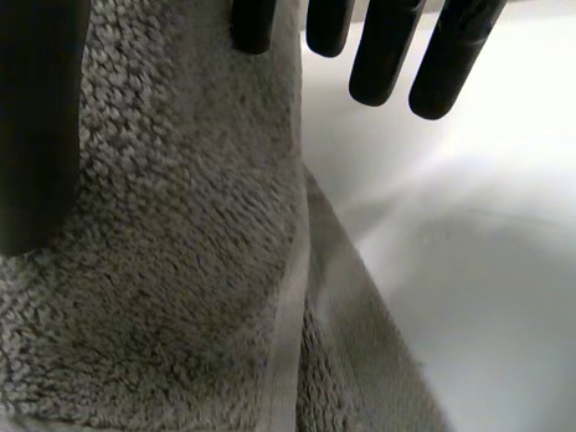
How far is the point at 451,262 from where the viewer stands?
0.733 feet

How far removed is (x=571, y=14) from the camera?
1.630ft

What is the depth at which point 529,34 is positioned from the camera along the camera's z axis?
465mm

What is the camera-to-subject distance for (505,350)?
183 millimetres
